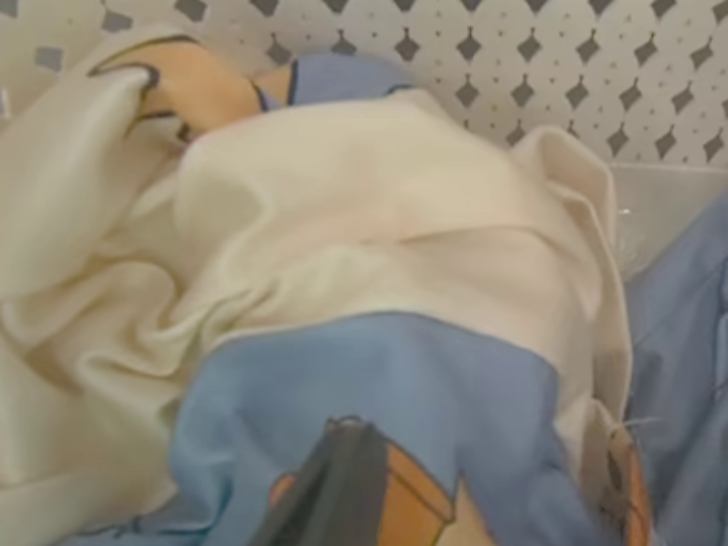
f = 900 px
[request] Give me the range from the camera to the spot at [13, 392].
(A) 45 mm
(B) 67 mm
(C) 149 mm
(D) 100 mm
[reply] (C)
[request] Given the spot at [652, 235] and the spot at [155, 337], return the one closer to the camera.
(A) the spot at [155, 337]
(B) the spot at [652, 235]
[reply] (A)
[request] Which has the larger distance to the camera, the spot at [663, 374] or the spot at [190, 301]?
(A) the spot at [663, 374]
(B) the spot at [190, 301]
[reply] (A)
[request] Give me the direct distance from the spot at [212, 353] to the spot at [663, 374].
(A) 155 mm
(B) 91 mm
[reply] (B)
[request] Now find how far the spot at [190, 301] is from the spot at [652, 235].
(A) 190 mm
(B) 99 mm
[reply] (B)
